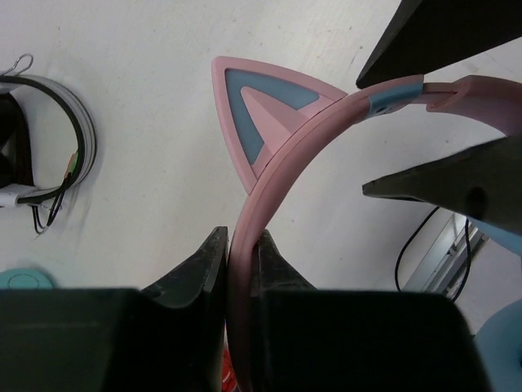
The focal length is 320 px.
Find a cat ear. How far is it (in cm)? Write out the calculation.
Pixel: (265, 101)
Edge pixels: (213, 60), (290, 136)
Size in the image = √((290 − 213)² + (136 − 60)²) = 108 px
Real size ≈ 4.0 cm
Distance = focal length × real size ÷ size in the image = 320 × 4.0 ÷ 108 = 11.9 cm
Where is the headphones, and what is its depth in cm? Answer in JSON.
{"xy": [280, 114], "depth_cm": 11.9}
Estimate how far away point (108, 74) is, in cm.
37.2
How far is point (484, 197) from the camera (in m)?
0.073
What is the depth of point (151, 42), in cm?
35.4
